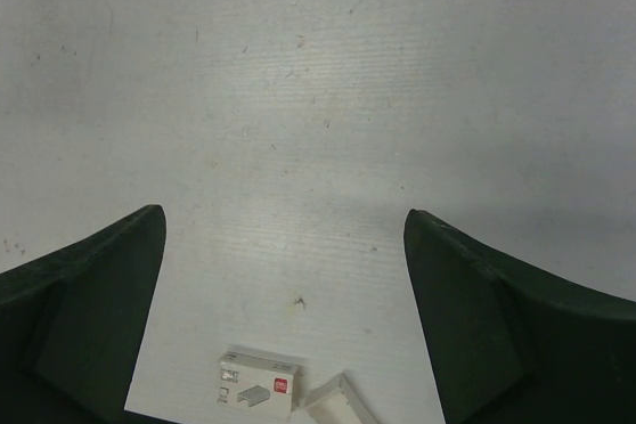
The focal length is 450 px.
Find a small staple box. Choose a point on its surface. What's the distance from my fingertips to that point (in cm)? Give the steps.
Where the fingertips would meet: at (284, 215), depth ≈ 14.9 cm
Small staple box: at (258, 385), depth ≈ 28.5 cm
Ahead = object depth − fingertip depth = 28.5 − 14.9 = 13.6 cm
Right of the fingertips ≈ -1.9 cm
Down from the fingertips ≈ 12.6 cm
Total distance = √(ahead² + right² + down²) = √(13.6² + (-1.9)² + 12.6²) = 18.6 cm
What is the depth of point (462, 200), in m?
0.256
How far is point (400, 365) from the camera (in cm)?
27.5
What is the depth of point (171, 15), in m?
0.298
